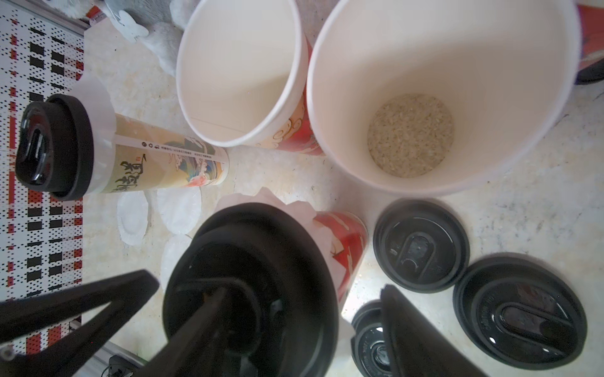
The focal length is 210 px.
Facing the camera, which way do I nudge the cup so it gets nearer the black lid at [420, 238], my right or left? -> Left.
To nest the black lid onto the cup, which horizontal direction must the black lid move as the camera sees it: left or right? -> Left.
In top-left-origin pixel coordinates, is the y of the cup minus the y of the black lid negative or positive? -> Negative.
